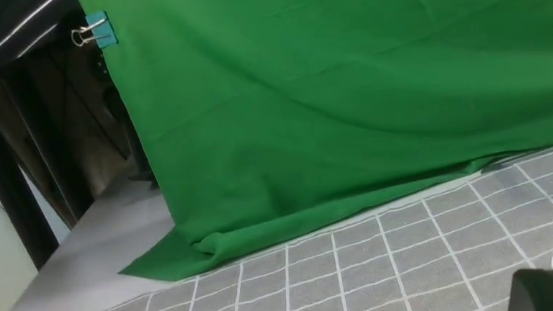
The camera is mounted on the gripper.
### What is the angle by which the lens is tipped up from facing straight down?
73°

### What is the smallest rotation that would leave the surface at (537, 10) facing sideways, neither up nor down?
2°

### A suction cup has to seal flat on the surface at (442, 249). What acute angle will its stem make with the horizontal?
90°

